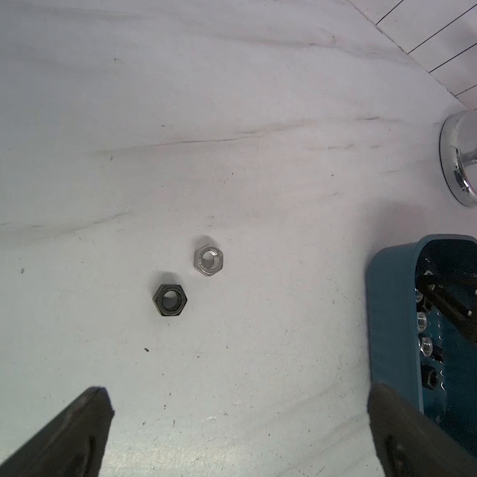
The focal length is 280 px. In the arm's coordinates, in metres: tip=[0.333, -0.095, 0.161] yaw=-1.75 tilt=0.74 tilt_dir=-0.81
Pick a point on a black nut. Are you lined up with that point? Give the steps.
Black nut: at (169, 304)
Going straight down, the gripper lands at: (145, 325)
Error right in the image ≈ 0.020 m
Error up in the image ≈ 0.015 m
Image right, in the arm's axes = (cos(yaw), sin(yaw)) = (cos(-1.75), sin(-1.75)) = (-0.178, -0.984)
Image up, in the arm's axes = (-sin(yaw), cos(yaw)) = (0.984, -0.178)
Move = error right · image right + error up · image up = 0.020 · (-0.178, -0.984) + 0.015 · (0.984, -0.178) = (0.011, -0.022) m
Goal = tip + move = (0.333, -0.095) + (0.011, -0.022) = (0.344, -0.117) m
Length of the move = √(0.011² + (-0.022)²) = 0.025 m
Lined up (within 0.02 m)? 0.025 ≥ 0.02, so no
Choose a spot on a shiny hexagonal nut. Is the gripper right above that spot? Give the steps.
Shiny hexagonal nut: at (207, 262)
Going straight down, the gripper lands at: (145, 325)
Error right in the image ≈ 0.053 m
Error up in the image ≈ 0.048 m
Image right, in the arm's axes = (cos(yaw), sin(yaw)) = (cos(-1.75), sin(-1.75)) = (-0.178, -0.984)
Image up, in the arm's axes = (-sin(yaw), cos(yaw)) = (0.984, -0.178)
Move = error right · image right + error up · image up = 0.053 · (-0.178, -0.984) + 0.048 · (0.984, -0.178) = (0.038, -0.061) m
Goal = tip + move = (0.333, -0.095) + (0.038, -0.061) = (0.371, -0.156) m
Length of the move = √(0.038² + (-0.061)²) = 0.072 m
Lined up (within 0.02 m)? 0.072 ≥ 0.02, so no
